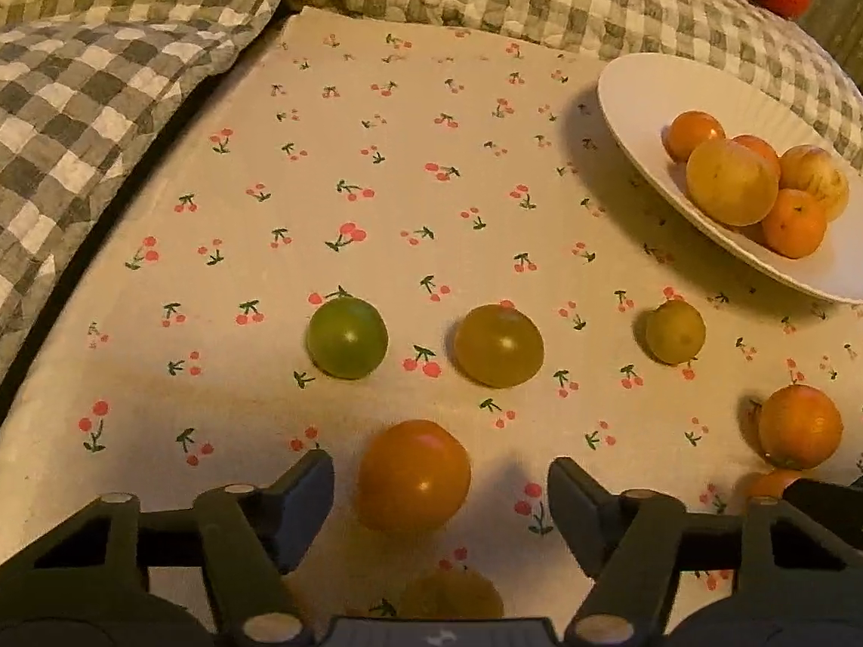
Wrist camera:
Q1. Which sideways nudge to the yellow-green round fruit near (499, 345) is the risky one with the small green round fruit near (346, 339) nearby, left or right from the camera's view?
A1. left

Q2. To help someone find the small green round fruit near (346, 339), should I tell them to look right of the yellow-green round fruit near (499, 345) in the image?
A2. no

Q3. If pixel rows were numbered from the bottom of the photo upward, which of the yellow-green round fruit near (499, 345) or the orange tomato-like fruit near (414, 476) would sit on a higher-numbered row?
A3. the yellow-green round fruit

